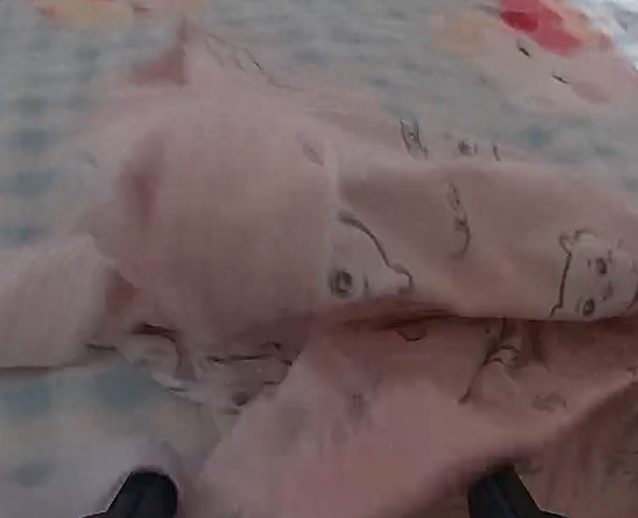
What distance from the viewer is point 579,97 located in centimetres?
32.2

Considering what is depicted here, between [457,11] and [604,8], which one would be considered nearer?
[457,11]

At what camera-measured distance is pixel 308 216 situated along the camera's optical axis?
4.63 inches

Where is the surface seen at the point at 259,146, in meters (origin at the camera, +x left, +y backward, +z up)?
(0.013, -0.123, 0.026)

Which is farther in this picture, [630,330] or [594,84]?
[594,84]

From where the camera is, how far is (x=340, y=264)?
0.117 meters

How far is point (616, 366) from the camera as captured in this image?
0.128 meters

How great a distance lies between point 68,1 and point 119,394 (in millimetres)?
299

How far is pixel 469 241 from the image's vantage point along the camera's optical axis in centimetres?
12.6

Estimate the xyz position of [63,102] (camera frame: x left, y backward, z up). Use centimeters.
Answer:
(12.6, -24.3, 8.1)

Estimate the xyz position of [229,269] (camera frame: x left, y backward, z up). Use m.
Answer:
(0.020, -0.119, -0.002)

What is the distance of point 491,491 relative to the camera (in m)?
0.090

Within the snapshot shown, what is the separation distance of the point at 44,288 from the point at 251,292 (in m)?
0.085

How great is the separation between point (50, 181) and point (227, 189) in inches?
5.13

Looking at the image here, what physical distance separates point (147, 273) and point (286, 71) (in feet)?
0.618

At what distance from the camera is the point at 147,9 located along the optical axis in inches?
12.42

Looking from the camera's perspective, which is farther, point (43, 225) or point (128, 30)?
point (128, 30)

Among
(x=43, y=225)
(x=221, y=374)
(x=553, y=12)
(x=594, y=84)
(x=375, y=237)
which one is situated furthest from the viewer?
(x=553, y=12)

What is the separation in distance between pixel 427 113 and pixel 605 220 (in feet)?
0.489

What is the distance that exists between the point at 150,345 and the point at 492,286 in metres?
0.104

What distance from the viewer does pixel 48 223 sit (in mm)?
196

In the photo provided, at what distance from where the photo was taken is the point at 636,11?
46.0cm

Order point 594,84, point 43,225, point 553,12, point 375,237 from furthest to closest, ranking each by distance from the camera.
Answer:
point 553,12 > point 594,84 > point 43,225 > point 375,237
